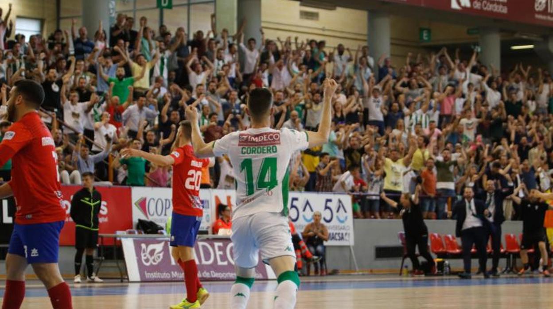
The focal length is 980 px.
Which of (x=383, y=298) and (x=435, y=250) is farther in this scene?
(x=435, y=250)

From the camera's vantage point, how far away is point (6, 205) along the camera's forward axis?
20.7m

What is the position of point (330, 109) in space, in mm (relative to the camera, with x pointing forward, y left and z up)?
(8727, -481, 399)

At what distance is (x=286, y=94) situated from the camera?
95.5 ft

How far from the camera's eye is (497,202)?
2759 cm

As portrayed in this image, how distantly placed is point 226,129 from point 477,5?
17.4 metres

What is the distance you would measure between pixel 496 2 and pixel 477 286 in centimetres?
2120

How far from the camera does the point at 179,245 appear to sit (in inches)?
519

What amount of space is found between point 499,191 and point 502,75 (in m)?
14.3

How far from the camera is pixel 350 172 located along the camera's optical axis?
88.5 feet

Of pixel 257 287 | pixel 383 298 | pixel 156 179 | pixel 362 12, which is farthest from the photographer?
pixel 362 12

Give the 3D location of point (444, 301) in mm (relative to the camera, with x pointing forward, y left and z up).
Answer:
(14484, -2476, -2163)

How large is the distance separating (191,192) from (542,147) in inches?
876

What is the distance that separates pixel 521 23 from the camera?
40531mm

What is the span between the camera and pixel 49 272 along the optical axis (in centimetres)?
841

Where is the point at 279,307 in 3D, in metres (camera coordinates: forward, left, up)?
(8.05, -0.03, -1.26)

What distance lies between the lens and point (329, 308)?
505 inches

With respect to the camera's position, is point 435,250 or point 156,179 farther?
point 435,250

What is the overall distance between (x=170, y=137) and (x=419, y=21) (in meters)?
29.8

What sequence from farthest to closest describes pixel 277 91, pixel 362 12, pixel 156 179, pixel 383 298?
1. pixel 362 12
2. pixel 277 91
3. pixel 156 179
4. pixel 383 298

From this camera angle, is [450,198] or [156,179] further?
[450,198]

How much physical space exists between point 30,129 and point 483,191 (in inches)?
884

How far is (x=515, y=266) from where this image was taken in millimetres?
29531
